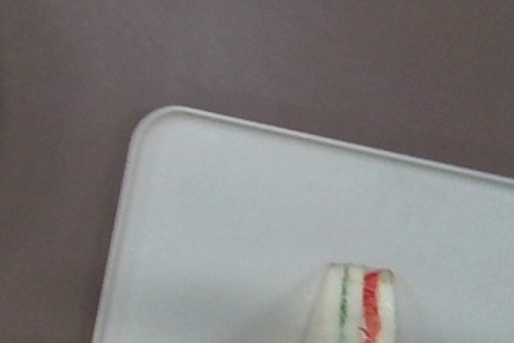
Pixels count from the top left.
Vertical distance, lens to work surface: 0.472 meters
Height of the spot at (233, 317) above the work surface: 0.000 meters
